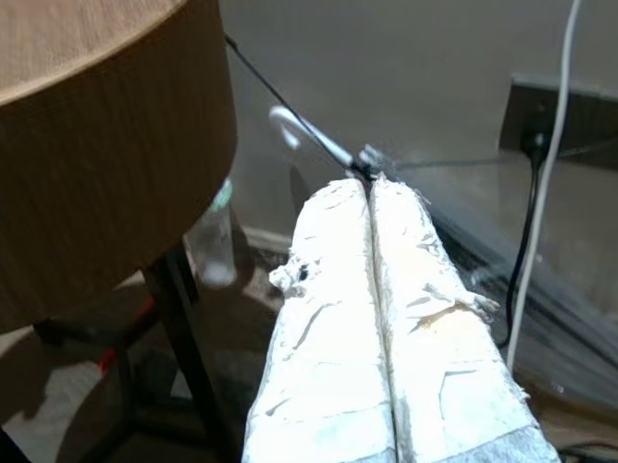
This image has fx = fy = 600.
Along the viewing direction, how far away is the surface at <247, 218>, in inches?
37.8
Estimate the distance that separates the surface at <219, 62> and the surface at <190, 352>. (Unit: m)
0.287
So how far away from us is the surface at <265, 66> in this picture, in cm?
73.0
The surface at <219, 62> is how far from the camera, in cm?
43.5
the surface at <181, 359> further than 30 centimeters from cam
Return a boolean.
true
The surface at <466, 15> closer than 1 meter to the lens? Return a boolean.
true
